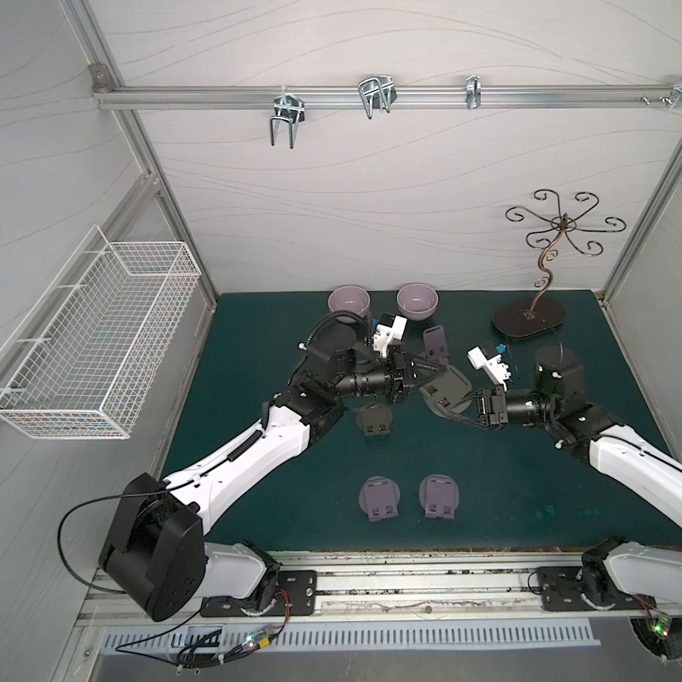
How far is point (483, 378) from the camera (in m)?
0.74
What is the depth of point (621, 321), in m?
1.24
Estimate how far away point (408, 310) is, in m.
1.14
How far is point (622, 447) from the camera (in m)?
0.56
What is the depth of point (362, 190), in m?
1.01
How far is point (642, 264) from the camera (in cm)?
113.2
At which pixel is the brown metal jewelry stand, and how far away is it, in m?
(528, 318), 1.168 m
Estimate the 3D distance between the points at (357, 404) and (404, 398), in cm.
8.3
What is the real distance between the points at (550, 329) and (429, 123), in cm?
61.5
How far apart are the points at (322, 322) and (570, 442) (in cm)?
39.9
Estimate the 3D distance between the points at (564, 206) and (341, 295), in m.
0.61
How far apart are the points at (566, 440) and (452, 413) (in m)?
0.18
